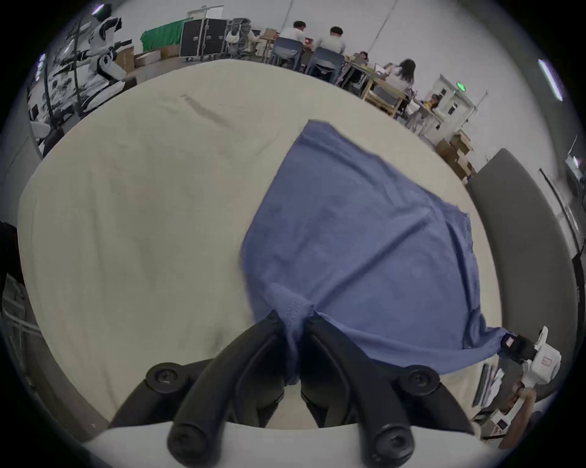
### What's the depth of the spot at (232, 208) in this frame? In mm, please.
roughly 213 mm

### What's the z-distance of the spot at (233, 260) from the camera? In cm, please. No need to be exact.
roughly 19 cm

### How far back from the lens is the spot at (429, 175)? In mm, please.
roughly 515 mm

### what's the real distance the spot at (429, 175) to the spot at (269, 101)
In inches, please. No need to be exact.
roughly 25 in

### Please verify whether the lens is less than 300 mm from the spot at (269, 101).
no

